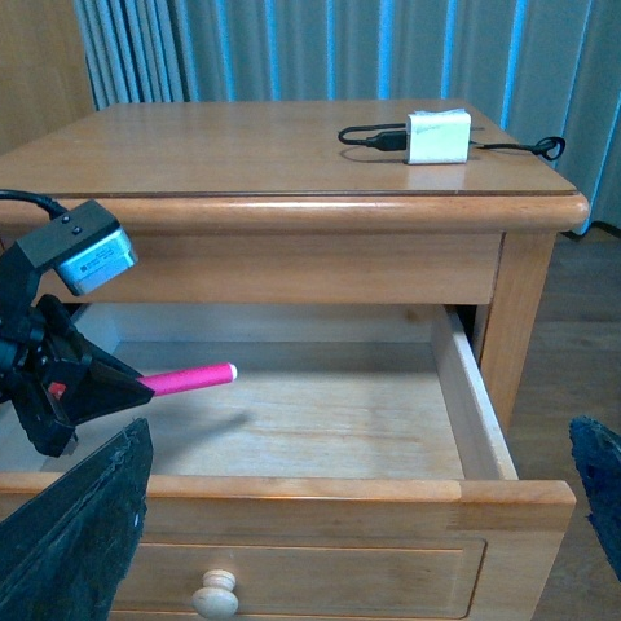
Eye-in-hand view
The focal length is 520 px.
Input: Is the round wooden knob at (215, 602) on the left or right of the gripper as seen in the photo? Format: JSON
Output: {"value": "left"}
Input: Compute the distance along the gripper's forward axis from the finger tips to the drawer at (286, 489). Answer in cm. Format: JSON
Output: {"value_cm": 10.3}
Input: The drawer at (286, 489) — left of the gripper or not? Format: JSON
Output: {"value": true}
Input: How far should the hand move laterally to line up with the marker at (189, 378)? Answer in cm. Format: JSON Positive means right.
Output: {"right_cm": -9.6}
Input: To point directly at the round wooden knob at (215, 602), which way does the arm need to shift in the wrist camera view, upward or downward? Format: JSON
Output: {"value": "down"}
Input: What's the approach distance from the fingertips to the round wooden knob at (215, 602)? Answer in cm. Format: JSON
Output: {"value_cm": 8.5}
